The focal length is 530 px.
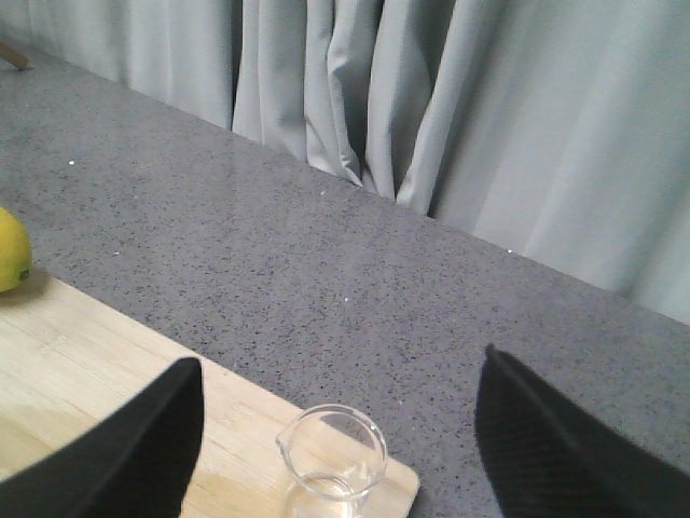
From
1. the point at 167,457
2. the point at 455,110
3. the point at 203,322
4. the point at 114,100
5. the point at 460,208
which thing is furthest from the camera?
the point at 114,100

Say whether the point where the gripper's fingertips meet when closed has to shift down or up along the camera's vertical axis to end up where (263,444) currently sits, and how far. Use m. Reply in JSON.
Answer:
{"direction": "down", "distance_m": 0.082}

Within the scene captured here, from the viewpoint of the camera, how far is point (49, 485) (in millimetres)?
68

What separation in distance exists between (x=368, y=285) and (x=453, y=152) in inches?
7.60

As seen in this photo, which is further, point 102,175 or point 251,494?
point 102,175

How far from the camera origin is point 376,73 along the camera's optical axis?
54.2 cm

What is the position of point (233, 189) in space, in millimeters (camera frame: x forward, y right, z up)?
(575, -126, 63)

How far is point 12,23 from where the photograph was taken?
2.688ft

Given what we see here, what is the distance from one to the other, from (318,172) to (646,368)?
0.398m

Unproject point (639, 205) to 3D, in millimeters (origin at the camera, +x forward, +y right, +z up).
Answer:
(490, 268, 39)

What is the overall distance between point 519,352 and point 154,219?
1.152ft

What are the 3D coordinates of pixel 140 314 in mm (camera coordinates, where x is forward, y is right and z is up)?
(401, -157, -51)

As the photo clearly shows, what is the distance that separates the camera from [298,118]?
25.51 inches

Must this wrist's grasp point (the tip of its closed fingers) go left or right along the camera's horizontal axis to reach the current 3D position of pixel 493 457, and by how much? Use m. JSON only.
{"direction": "right", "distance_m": 0.029}

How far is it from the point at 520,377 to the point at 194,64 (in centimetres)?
67.3

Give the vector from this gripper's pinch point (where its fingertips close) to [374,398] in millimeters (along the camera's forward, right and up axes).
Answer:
(254, 18, -74)

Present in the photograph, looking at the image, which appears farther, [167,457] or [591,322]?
[591,322]

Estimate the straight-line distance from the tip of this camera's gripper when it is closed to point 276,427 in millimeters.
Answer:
218

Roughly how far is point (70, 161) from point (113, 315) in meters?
0.275

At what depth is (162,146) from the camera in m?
0.630

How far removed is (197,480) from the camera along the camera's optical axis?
28.3 cm

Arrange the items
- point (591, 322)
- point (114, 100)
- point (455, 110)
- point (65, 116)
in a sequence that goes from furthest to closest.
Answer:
1. point (114, 100)
2. point (65, 116)
3. point (455, 110)
4. point (591, 322)

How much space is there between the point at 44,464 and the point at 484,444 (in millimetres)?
81

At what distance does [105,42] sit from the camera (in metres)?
0.750

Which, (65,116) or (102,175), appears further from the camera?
(65,116)

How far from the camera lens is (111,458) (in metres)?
0.075

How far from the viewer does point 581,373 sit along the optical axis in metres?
0.428
